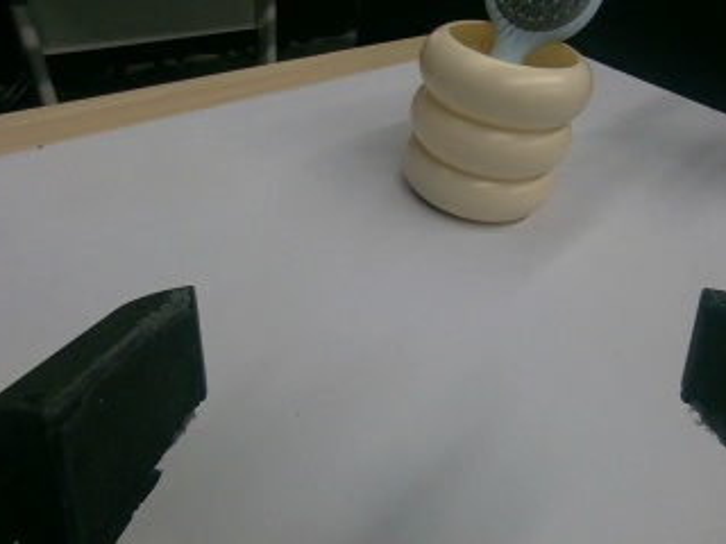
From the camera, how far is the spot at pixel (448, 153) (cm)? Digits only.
28.5
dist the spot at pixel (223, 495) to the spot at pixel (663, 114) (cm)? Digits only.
55.1
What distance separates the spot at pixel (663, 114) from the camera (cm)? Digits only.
50.1
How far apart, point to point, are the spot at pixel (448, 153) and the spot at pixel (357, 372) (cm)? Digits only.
14.1
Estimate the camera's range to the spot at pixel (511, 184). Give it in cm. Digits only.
29.3
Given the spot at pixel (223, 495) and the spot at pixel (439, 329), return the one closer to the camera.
spot at pixel (223, 495)
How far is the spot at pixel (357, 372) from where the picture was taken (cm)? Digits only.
22.2
